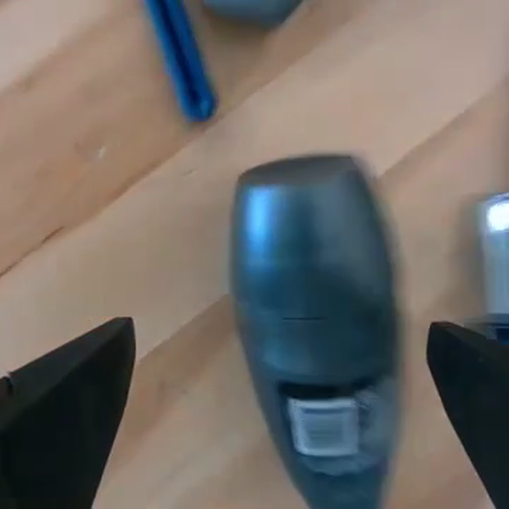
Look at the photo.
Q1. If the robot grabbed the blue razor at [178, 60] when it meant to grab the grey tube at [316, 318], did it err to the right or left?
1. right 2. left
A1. 2

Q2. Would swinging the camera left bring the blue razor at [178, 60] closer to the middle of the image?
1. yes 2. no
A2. 1

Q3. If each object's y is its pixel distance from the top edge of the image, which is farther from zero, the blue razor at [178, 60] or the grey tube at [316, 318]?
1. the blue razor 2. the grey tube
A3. 2

